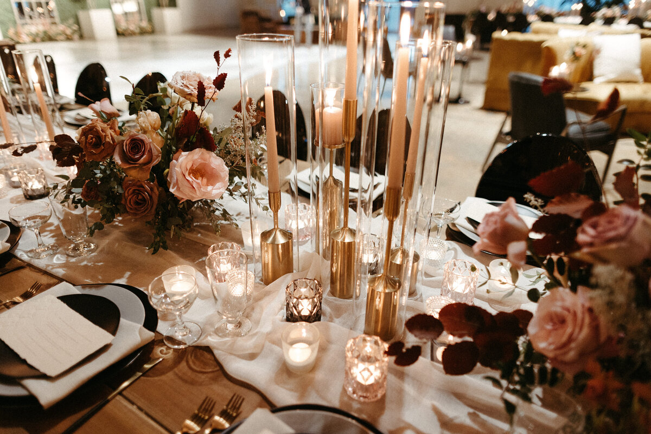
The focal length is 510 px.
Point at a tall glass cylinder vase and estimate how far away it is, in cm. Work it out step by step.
Position in the image: (403, 179)
Edges: (377, 335), (416, 15)
Span in pixels = √((416 - 377)² + (335 - 15)²) = 322 px
True span ≈ 49.9 cm
Distance = focal length · true span / span in pixels = 510 · 49.9 / 322 = 79.0 cm
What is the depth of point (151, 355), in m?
0.808
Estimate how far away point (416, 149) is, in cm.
80.6
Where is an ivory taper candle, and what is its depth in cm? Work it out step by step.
Position in the image: (400, 108)
Edges: (394, 186), (404, 13)
Span in pixels = √((404 - 394)² + (186 - 13)²) = 173 px
True span ≈ 24.0 cm
Distance = focal length · true span / span in pixels = 510 · 24.0 / 173 = 70.8 cm
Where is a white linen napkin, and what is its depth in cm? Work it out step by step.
Position in the image: (90, 368)
Edges: (34, 395), (133, 323)
Span in pixels = √((133 - 34)² + (395 - 323)²) = 122 px
True span ≈ 17.6 cm
Distance = focal length · true span / span in pixels = 510 · 17.6 / 122 = 73.6 cm
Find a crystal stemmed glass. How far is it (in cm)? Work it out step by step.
Position in the image: (230, 291)
Edges: (225, 250), (235, 337)
Span in pixels = √((235 - 225)² + (337 - 250)²) = 88 px
True span ≈ 14.1 cm
Distance = focal length · true span / span in pixels = 510 · 14.1 / 88 = 81.7 cm
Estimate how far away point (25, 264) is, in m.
1.019
